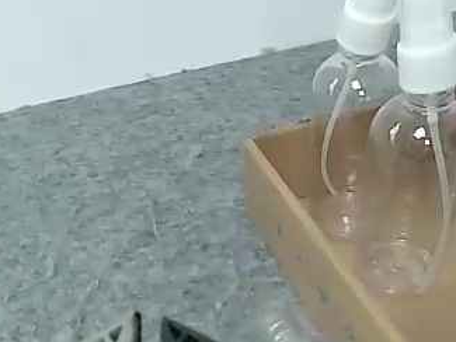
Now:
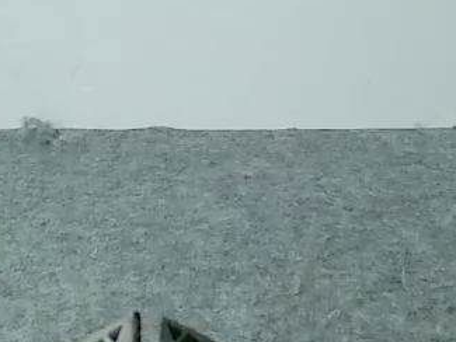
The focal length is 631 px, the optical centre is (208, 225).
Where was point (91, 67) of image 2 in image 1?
out of view
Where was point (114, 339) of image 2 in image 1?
on the gripper
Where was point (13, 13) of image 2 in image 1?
out of view
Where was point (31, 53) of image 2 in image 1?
out of view
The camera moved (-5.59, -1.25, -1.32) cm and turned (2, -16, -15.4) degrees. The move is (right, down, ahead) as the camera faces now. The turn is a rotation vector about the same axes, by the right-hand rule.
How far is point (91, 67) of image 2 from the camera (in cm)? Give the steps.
Match in image 1: out of view, so can't triangulate
Estimated depth ≈ 63.8 cm
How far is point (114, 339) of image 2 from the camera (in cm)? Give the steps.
Match in image 1: it moves with the camera, so can't triangulate
Estimated depth ≈ 12.3 cm
